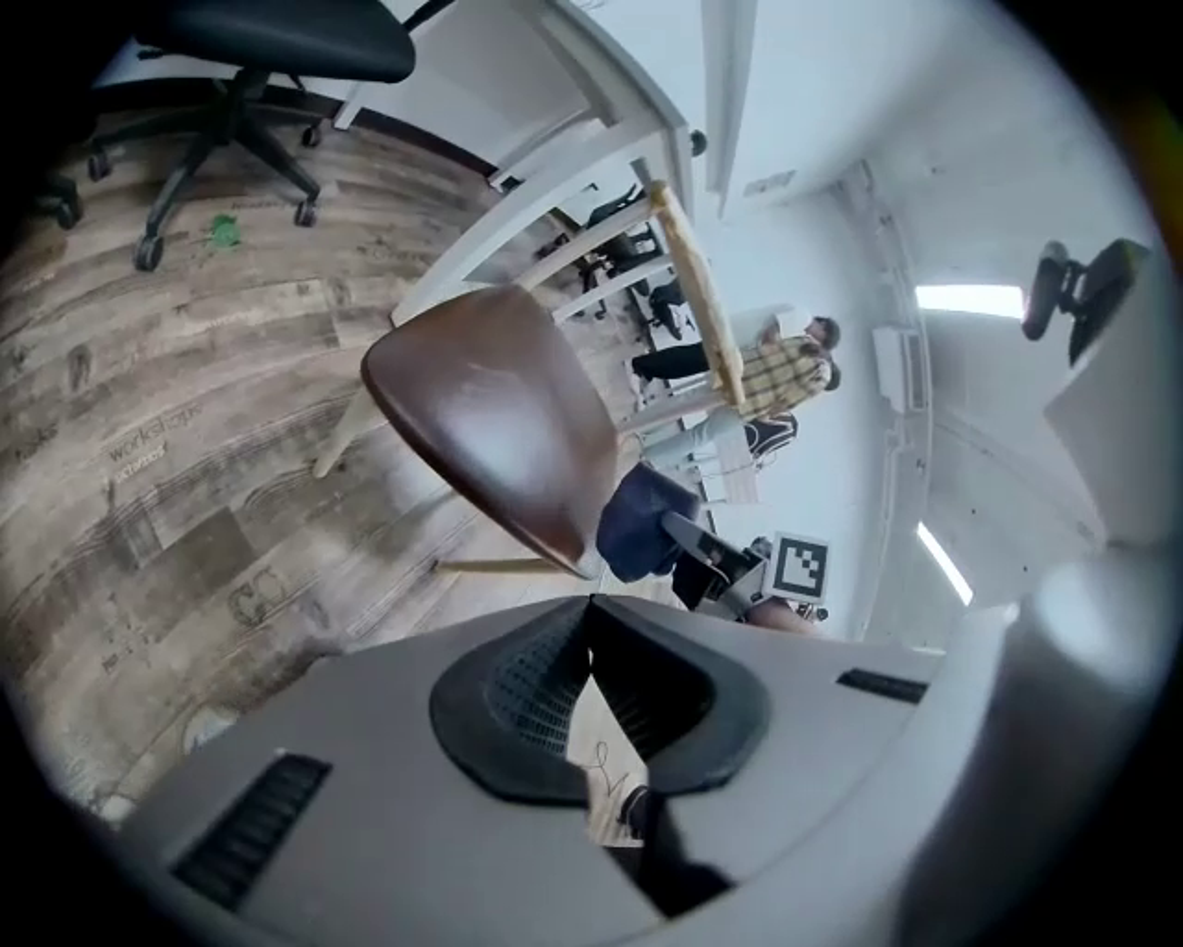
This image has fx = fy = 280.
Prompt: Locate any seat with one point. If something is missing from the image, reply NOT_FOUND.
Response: (x=494, y=424)

